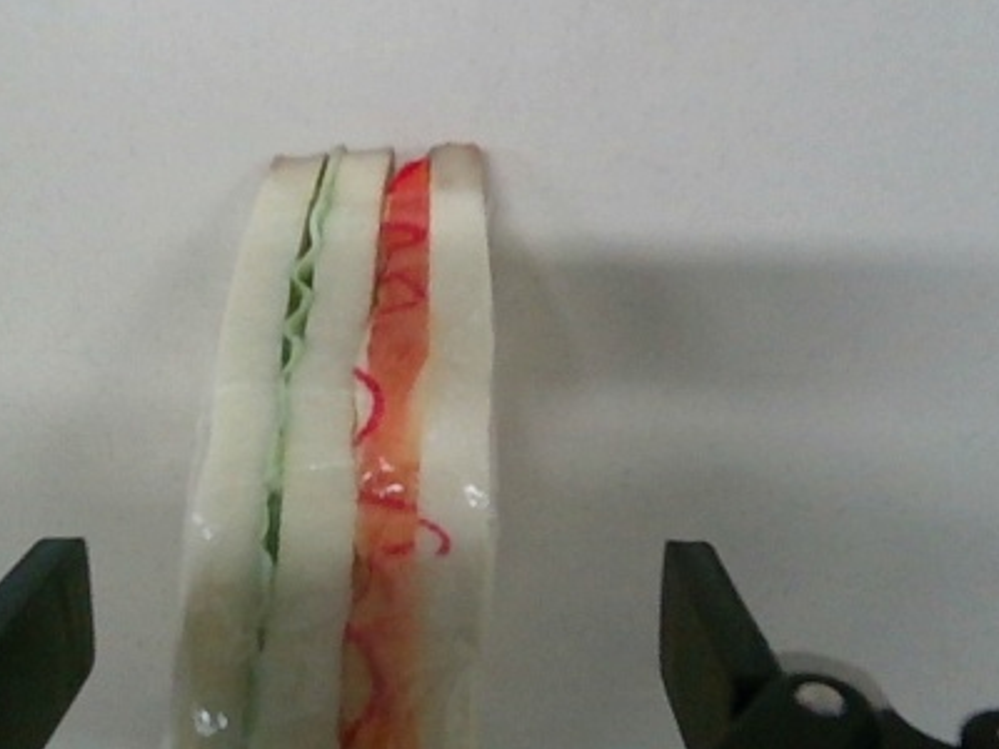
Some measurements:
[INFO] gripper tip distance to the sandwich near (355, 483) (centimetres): 2.8
